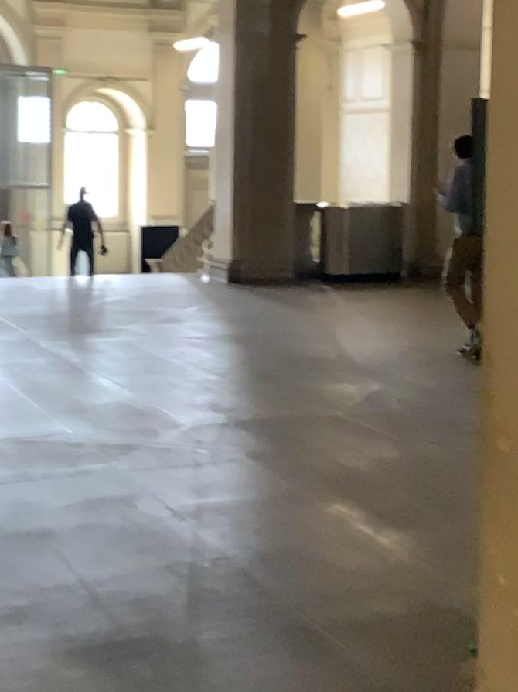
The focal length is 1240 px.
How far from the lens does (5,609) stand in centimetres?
445

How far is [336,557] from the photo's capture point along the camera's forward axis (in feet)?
16.7

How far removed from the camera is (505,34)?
10.1 ft

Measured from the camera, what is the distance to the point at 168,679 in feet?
12.9

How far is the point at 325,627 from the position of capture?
14.4 ft
